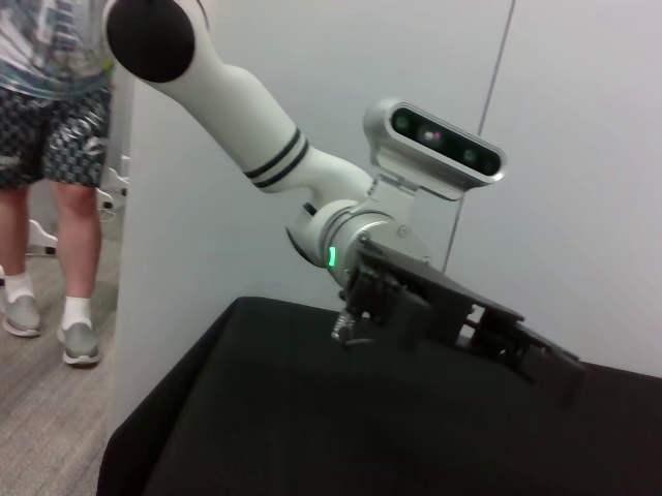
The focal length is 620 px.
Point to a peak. I'd need a view that shows the peak, and this one doesn't.
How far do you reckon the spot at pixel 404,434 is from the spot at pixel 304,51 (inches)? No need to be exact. 16 inches.
